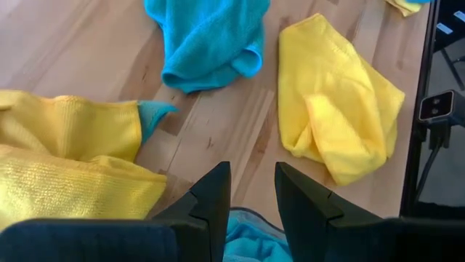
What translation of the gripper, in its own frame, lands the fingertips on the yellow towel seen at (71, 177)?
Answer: 125 mm to the left; 30 mm down; 47 mm forward
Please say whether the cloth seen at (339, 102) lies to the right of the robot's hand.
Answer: yep
